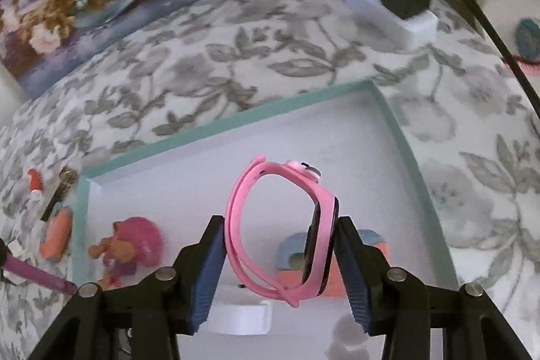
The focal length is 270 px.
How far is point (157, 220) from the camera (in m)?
0.22
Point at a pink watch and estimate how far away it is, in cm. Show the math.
Location: (320, 235)
Edges: (224, 219), (332, 241)
Apparent size = √((332 − 224)² + (241 − 219)²) = 110 px
Physical size ≈ 4.7 cm
Depth = focal length × physical size / apparent size = 270 × 4.7 / 110 = 11.5 cm
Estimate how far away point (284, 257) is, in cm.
16.3
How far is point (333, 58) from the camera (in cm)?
25.8
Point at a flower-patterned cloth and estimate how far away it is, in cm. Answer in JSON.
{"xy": [256, 43], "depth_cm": 29.4}
